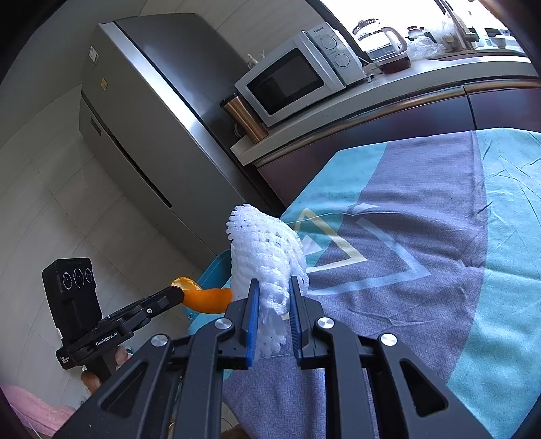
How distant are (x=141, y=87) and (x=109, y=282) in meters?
1.191

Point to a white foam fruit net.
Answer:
(265, 257)

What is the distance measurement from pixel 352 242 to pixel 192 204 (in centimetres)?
83.2

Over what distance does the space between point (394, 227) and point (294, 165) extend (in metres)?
0.510

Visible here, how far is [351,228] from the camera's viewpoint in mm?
227

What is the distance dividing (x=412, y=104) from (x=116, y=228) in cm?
163.4

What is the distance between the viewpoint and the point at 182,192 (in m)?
0.863

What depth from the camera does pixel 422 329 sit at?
10.5 centimetres

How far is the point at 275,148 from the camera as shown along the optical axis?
0.627m

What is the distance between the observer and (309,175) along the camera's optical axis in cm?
64.8

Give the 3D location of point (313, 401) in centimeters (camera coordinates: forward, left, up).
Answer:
(11.4, -3.0, -12.4)

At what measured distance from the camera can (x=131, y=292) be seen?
1.150 m

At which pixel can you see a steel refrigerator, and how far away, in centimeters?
[159,135], 64.2 centimeters

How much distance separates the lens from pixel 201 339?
0.068 metres

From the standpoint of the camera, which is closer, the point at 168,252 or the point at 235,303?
the point at 235,303

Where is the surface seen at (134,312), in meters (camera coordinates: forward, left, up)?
(0.156, 0.131, -0.075)

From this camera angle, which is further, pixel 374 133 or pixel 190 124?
pixel 190 124

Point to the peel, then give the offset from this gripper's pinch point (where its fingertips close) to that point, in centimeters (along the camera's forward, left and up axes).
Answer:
(206, 297), offset (6.9, 6.8, -2.9)

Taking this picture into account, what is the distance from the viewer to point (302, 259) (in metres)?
0.140

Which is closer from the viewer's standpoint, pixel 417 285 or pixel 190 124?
pixel 417 285
